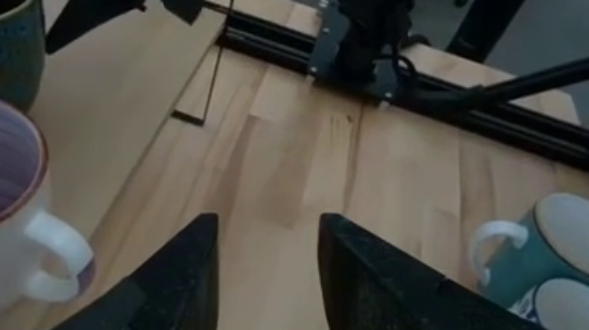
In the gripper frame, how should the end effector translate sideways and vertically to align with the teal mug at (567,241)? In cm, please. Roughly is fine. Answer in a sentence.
Move 28 centimeters to the right and 17 centimeters down.
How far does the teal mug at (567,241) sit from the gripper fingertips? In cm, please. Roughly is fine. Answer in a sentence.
The teal mug at (567,241) is 44 centimeters away.
